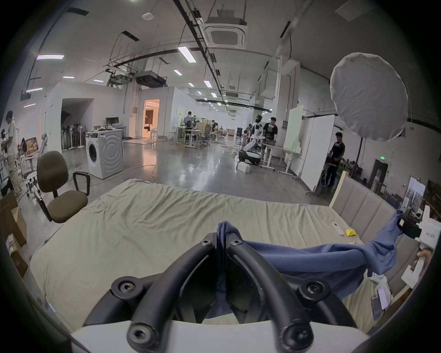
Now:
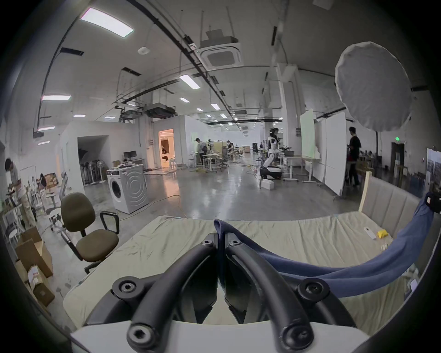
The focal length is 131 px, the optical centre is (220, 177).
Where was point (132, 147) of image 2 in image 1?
[115, 114]
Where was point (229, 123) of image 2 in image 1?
[219, 103]
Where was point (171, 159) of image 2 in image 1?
[153, 130]
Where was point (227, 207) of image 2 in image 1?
[203, 183]
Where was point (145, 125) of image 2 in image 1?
[133, 92]
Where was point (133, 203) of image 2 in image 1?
[108, 168]
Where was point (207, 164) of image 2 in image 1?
[188, 139]
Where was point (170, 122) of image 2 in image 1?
[158, 92]
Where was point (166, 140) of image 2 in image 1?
[151, 111]
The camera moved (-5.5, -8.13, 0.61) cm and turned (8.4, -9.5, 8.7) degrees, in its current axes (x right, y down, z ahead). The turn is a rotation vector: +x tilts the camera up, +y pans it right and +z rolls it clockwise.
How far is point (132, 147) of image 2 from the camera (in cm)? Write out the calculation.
In image 1: (115, 114)
Lens distortion: too large to triangulate
Estimated depth: about 621.4 cm
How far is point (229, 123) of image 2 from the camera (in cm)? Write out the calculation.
In image 1: (219, 103)
Lens distortion: too large to triangulate
Estimated depth: about 686.7 cm
